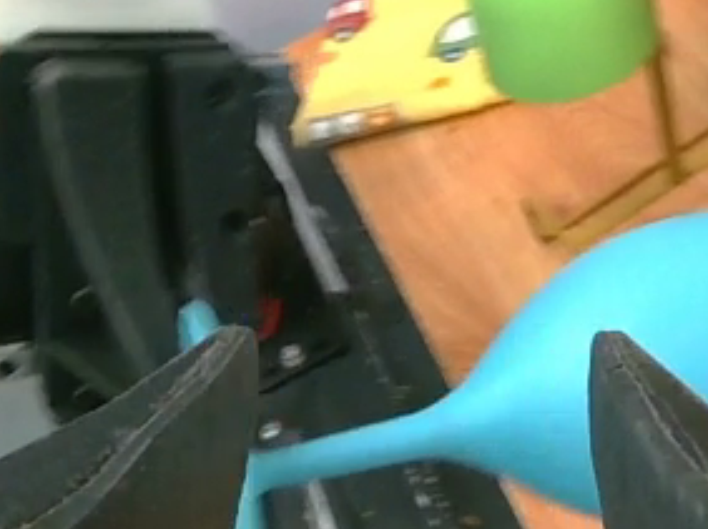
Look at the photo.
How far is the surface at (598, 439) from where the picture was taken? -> 13.8 cm
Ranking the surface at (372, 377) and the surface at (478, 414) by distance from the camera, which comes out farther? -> the surface at (372, 377)
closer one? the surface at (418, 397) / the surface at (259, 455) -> the surface at (259, 455)
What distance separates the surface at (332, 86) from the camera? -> 78.7 cm
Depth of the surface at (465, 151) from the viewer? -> 70.2 cm
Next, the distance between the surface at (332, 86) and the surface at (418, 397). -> 30.4 cm
